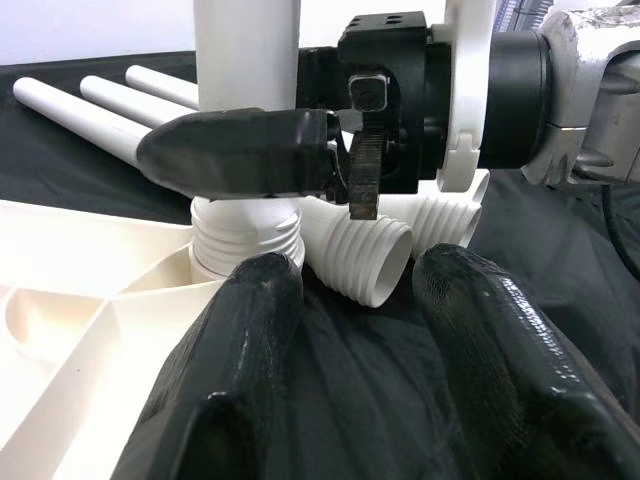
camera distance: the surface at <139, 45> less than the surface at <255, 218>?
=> no
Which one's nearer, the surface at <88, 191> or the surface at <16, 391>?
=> the surface at <16, 391>
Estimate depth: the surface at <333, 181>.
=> 12.3 cm
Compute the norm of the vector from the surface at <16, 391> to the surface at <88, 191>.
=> 17.1 cm
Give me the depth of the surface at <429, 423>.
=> 18.5 cm
